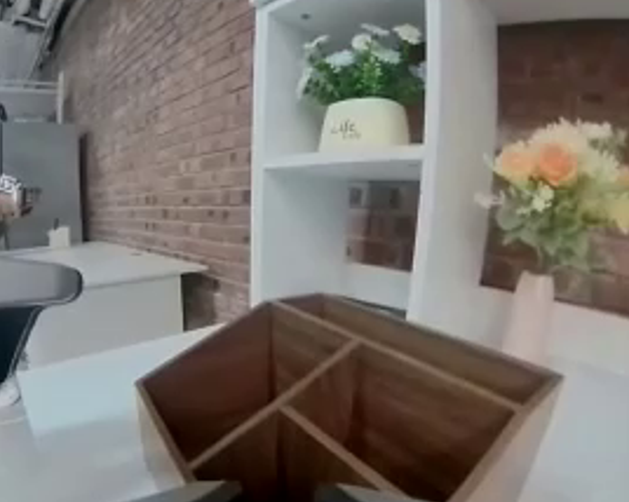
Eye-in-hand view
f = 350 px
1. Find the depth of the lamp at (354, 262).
Not in frame.
2. What's the camera depth reading for the point at (508, 95)?
57.1 cm.
3. In the actual world, the point at (85, 303) is how far from the point at (104, 200)?
125.4 cm.
4. Give a pixel on the box, and its distance along the optical axis in centimeters.
(350, 385), 19.3 cm
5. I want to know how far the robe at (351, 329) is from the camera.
Not in view.
